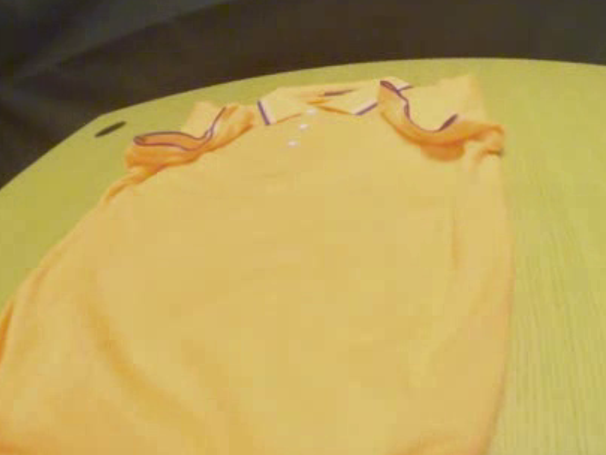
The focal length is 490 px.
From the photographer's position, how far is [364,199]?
318mm

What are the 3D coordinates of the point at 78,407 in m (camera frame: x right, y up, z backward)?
(-0.117, -0.090, -0.206)

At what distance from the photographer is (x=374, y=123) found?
1.459 feet

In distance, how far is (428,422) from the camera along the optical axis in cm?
15.8

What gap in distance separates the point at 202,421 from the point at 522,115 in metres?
0.407

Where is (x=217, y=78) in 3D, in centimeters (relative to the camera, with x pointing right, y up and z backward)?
(-16.0, 31.1, -81.6)

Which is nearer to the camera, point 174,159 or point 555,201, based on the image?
point 555,201

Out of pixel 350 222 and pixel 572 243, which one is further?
pixel 350 222

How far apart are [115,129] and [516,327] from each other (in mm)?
714

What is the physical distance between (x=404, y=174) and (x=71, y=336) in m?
0.251

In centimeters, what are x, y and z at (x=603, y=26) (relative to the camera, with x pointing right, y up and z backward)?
(41.3, 39.8, -57.3)

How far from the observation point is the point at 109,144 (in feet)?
2.130

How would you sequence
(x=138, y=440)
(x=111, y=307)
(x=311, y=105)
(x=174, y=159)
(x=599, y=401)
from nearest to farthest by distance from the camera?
(x=599, y=401) → (x=138, y=440) → (x=111, y=307) → (x=174, y=159) → (x=311, y=105)

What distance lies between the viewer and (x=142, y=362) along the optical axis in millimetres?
224

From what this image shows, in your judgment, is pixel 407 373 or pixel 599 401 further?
pixel 407 373

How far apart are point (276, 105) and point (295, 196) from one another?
25.7 cm

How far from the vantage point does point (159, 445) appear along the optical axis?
0.582 feet

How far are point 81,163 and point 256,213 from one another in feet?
1.315

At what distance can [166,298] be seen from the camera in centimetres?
26.9

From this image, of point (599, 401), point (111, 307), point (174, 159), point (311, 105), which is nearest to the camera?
point (599, 401)

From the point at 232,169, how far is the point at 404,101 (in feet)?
0.532

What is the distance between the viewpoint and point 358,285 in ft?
0.794

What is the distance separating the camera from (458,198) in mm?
297
